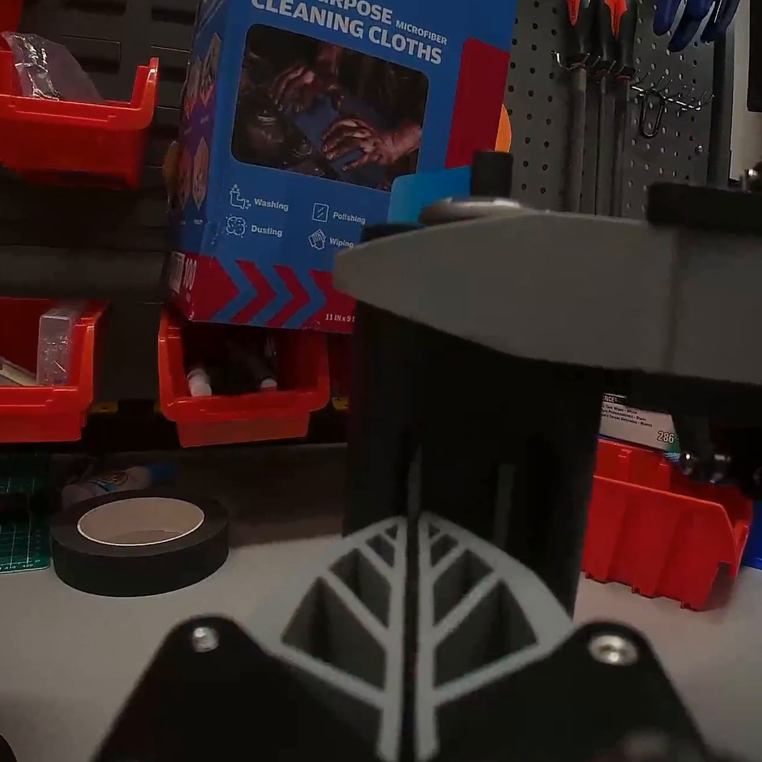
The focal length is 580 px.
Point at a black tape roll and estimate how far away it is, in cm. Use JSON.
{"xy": [133, 541], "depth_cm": 34.0}
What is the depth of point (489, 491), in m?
0.125
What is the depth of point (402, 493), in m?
0.123
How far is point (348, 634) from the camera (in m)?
0.088
